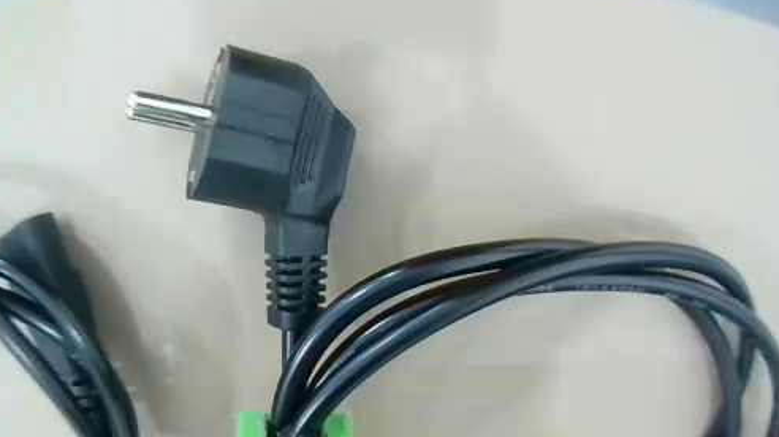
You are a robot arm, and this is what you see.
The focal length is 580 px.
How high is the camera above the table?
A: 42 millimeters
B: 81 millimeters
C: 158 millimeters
C
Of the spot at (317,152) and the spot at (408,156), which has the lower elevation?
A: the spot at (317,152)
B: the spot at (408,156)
B
